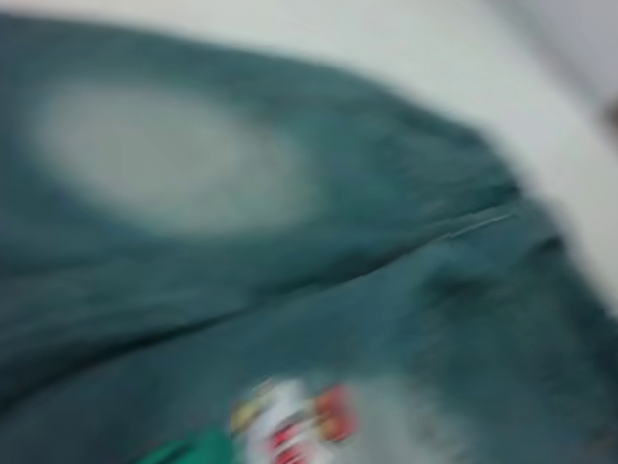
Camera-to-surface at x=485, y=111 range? Looks like 0.709 metres.
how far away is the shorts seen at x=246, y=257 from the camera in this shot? That's 0.348 metres.
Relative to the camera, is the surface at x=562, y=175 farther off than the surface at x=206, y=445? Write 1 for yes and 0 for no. 1
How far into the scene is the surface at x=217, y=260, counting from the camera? 0.336 metres, roughly.
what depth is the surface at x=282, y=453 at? 0.313 metres.
